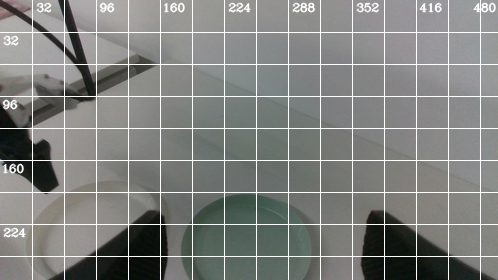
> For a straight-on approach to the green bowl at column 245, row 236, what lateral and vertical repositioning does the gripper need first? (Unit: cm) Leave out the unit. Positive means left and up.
+1.4, -25.1
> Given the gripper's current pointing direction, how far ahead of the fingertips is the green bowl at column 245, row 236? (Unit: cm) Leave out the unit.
34.7
